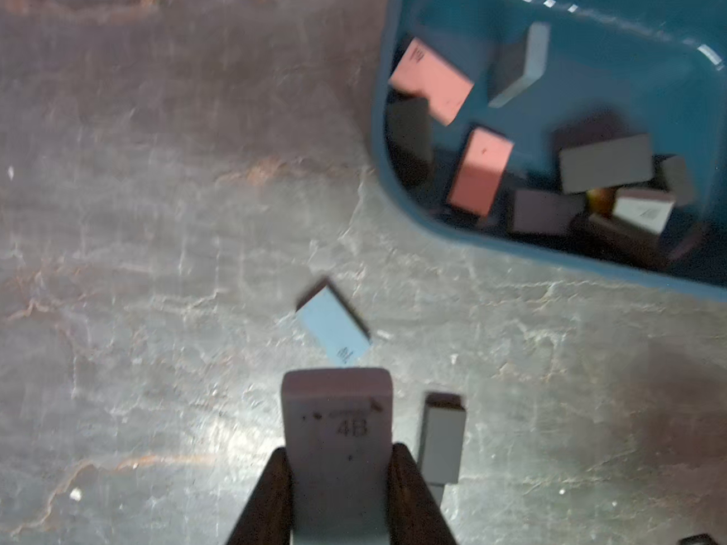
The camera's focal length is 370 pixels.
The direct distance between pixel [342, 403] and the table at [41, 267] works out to 22.5 centimeters.
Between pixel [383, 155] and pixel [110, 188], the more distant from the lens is pixel [110, 188].
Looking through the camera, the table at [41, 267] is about 20.9 centimeters away.
